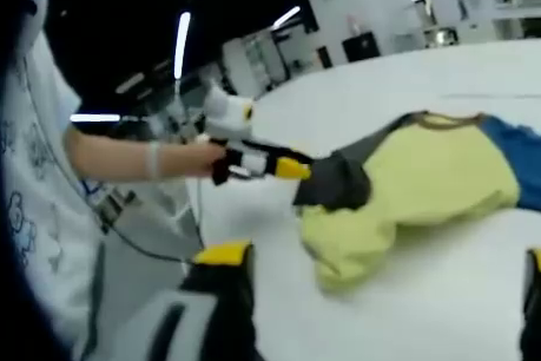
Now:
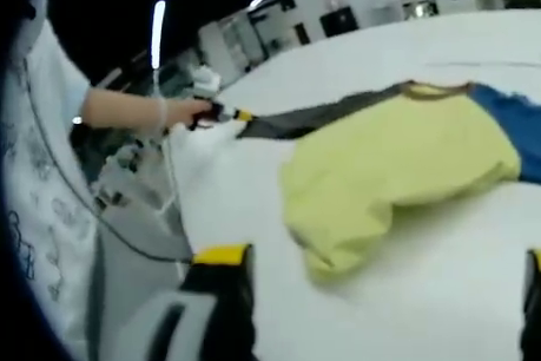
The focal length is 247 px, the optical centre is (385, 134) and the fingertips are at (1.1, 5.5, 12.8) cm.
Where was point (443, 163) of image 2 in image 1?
[448, 189]
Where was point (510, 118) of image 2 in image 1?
[515, 148]
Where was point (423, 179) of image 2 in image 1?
[428, 203]
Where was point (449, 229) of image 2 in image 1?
[448, 249]
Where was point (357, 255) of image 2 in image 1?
[362, 266]
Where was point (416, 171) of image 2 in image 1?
[422, 196]
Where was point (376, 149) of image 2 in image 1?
[388, 174]
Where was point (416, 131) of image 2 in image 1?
[427, 159]
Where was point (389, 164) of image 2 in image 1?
[399, 188]
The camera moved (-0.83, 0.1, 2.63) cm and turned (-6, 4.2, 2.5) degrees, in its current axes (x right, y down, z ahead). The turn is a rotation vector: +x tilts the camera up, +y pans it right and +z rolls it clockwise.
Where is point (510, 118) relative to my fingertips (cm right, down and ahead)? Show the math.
In image 1: (515, 148)
Lens distortion: large, but it mostly cancels out here
Without the rotation = (515, 148) rotated by (6, -4.2, -2.5) degrees = (493, 117)
Parallax in x = 493 - 510 = -17 px
Pixels from centre = 493 - 385 = 108 px
Depth = (focal length * move right - pixels from centre * move ahead) / parallax = (247 * (-0.83) - 108 * 2.63) / (-17) = (-205.01 - 284.04) / (-17) = -489.05 / (-17) = 28.8 cm
Right of the camera: about 16.1 cm
Down from the camera: about -2.1 cm
Offset = (right, down, depth) - fingertips = (16.1, -2.1, 28.8) - (1.1, 5.5, 12.8) = (15.0, -7.6, 16.0) cm
Between the fingers? no
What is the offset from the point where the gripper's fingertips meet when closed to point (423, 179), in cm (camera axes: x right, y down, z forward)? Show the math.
In image 1: (428, 203)
Lens distortion: too large to triangulate
Depth: about 25.6 cm
Right of the camera: about 4.1 cm
Down from the camera: about 4.7 cm
Offset = (right, down, depth) - fingertips = (4.1, 4.7, 25.6) - (1.1, 5.5, 12.8) = (3.0, -0.8, 12.8) cm
Between the fingers? no
